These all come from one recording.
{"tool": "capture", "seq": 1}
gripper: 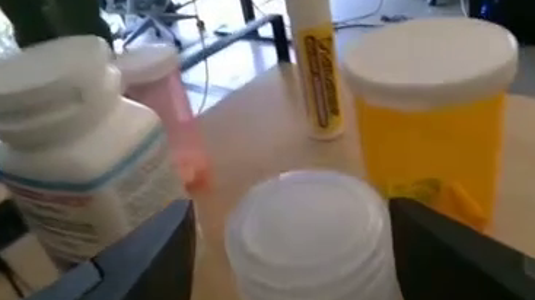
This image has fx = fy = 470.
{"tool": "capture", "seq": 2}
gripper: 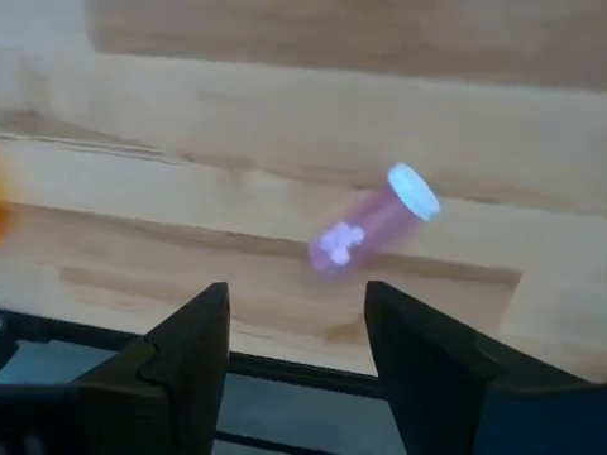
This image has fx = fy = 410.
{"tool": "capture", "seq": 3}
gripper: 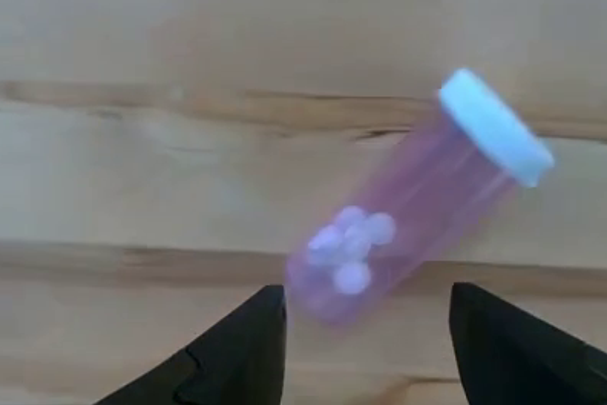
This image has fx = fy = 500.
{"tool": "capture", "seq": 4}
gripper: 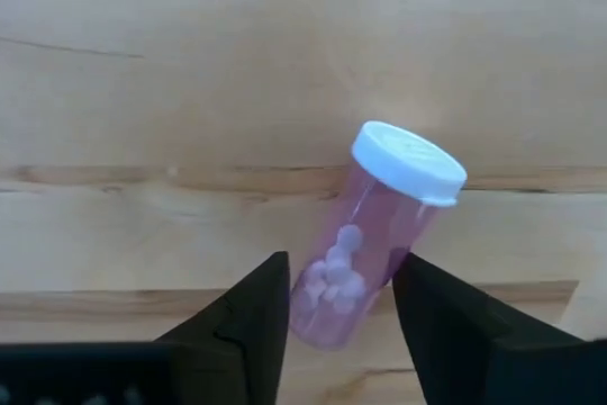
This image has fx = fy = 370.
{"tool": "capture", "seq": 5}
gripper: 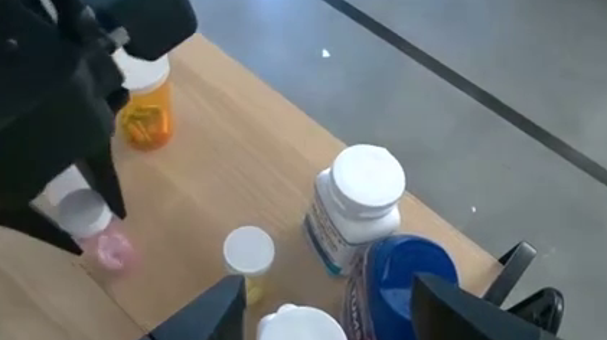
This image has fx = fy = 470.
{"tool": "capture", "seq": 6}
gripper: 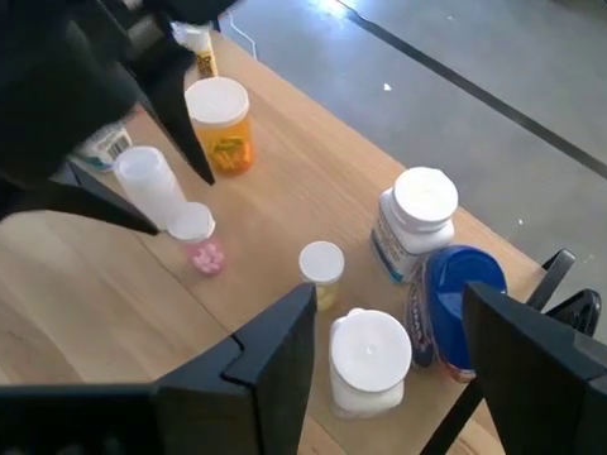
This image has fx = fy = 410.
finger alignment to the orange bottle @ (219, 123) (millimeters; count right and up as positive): -105, 25
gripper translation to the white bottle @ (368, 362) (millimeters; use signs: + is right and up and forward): -5, -69, 60
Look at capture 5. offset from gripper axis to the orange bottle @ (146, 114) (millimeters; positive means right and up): -106, 8
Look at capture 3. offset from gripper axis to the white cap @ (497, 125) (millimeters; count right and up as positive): 27, 37
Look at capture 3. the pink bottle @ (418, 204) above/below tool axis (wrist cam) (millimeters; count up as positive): 14
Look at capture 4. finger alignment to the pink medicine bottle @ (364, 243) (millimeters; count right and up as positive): 4, 12
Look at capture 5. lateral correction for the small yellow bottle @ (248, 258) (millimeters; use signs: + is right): -32
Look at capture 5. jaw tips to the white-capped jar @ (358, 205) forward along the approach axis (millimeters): 126
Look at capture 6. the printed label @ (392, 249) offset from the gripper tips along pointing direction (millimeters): 152
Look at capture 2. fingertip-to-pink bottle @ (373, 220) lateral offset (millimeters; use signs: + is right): 46
